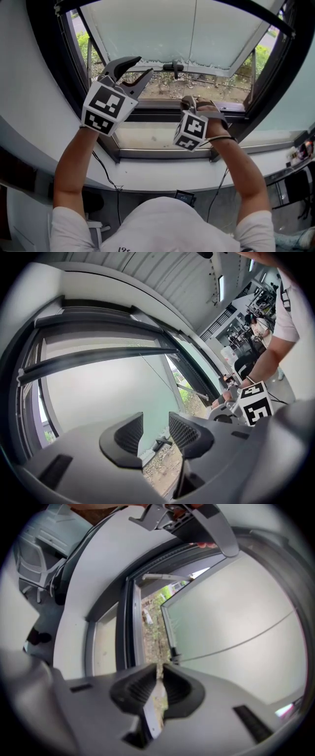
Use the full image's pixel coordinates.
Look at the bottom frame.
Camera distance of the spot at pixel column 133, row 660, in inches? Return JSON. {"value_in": 8.0}
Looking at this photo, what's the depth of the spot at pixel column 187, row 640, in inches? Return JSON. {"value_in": 16.6}
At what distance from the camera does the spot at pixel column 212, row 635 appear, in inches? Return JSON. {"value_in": 12.7}
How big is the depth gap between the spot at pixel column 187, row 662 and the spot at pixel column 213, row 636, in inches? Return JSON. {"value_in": 3.1}
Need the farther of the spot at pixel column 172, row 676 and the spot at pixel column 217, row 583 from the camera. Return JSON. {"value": "spot at pixel column 217, row 583"}
